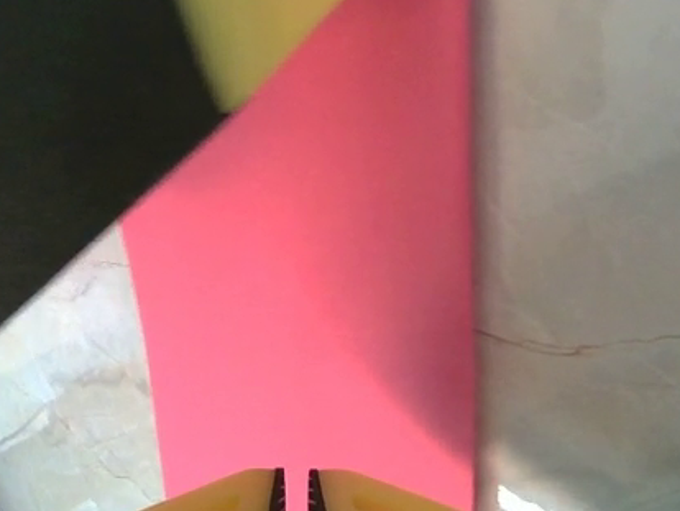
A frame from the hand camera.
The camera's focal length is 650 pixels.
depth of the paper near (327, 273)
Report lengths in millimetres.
Estimated at 109 millimetres.
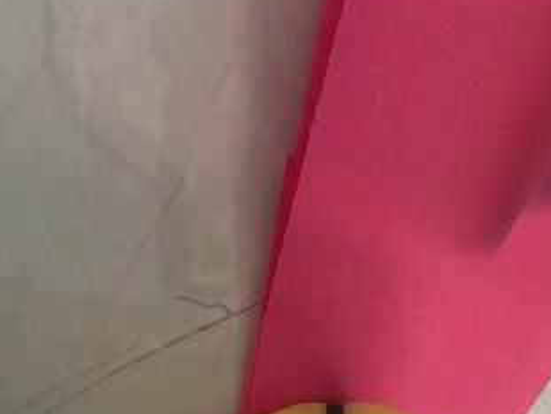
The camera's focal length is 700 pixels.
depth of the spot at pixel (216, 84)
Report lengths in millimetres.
Estimated at 83 millimetres.
